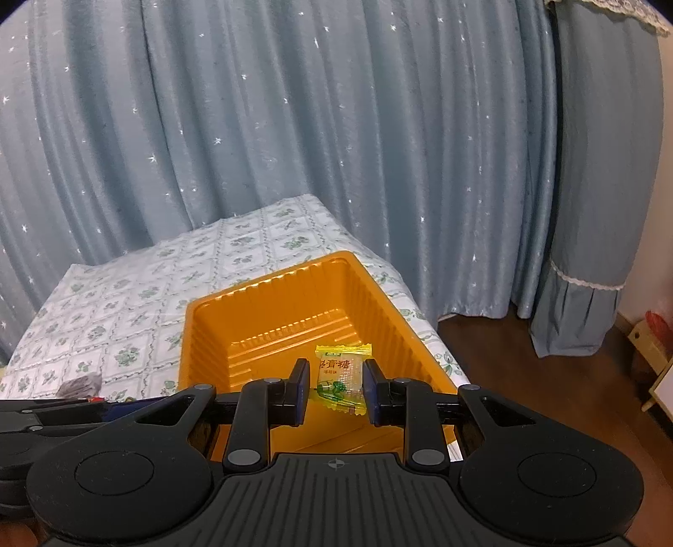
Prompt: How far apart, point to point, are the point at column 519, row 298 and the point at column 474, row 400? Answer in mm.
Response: 1419 mm

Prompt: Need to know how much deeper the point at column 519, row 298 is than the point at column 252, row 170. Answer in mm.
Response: 477 mm

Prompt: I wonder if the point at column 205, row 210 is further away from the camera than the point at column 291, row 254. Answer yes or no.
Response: Yes

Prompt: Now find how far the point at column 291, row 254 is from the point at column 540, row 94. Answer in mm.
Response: 1017 mm

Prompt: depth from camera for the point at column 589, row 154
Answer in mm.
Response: 650 mm

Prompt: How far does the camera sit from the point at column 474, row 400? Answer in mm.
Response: 79 mm

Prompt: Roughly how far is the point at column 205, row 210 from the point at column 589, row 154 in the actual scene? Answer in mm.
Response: 1138 mm

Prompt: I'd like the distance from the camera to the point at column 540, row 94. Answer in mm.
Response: 752 mm

